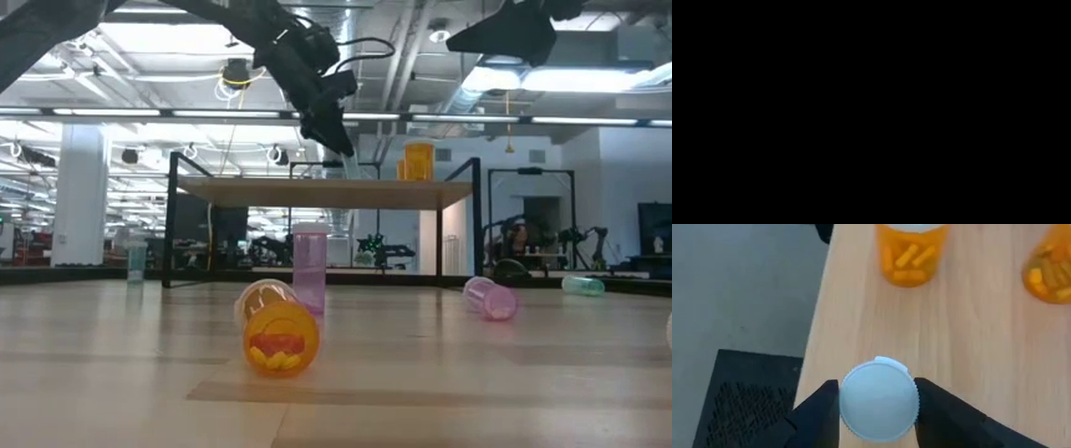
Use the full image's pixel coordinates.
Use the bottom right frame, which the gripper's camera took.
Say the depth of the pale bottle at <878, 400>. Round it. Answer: 0.10 m
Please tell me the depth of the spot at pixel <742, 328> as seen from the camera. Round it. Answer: 1.18 m
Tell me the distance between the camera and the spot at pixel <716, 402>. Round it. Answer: 0.61 m
